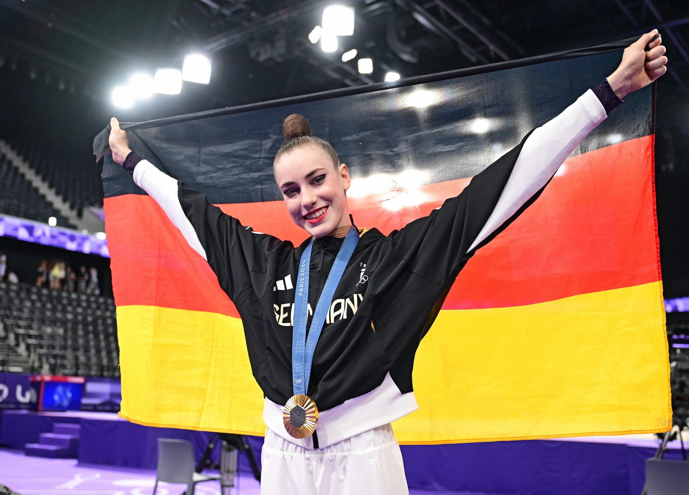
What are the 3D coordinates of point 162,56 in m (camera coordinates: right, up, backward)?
(-2.52, 2.65, -7.80)

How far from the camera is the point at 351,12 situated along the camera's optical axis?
22.8 ft

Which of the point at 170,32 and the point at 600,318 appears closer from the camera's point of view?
the point at 600,318

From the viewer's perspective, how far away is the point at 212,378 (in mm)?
2139

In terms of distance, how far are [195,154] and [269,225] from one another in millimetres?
425

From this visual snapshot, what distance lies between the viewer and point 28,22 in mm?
8898

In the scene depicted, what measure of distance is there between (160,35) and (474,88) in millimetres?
6724

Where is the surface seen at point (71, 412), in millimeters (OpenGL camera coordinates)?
(-4875, -2941, -10016)

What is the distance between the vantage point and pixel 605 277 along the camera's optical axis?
5.88 feet

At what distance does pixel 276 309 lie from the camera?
1.43 meters

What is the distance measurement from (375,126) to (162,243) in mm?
986

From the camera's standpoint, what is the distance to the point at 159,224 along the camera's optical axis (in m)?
2.32

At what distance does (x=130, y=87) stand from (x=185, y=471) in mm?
6108

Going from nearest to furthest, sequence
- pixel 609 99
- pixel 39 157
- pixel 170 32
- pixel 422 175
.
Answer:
1. pixel 609 99
2. pixel 422 175
3. pixel 170 32
4. pixel 39 157

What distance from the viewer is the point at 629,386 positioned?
1.70 meters

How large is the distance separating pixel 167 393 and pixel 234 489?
161 inches

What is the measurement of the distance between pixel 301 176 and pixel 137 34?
7.76m

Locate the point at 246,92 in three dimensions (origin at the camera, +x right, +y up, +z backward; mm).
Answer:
(-1748, 2752, -9992)

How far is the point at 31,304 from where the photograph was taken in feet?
45.9

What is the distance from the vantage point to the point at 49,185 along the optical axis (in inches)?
695

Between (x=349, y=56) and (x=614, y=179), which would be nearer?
(x=614, y=179)

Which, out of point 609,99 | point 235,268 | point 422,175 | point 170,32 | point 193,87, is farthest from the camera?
point 193,87

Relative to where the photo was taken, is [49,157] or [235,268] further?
[49,157]
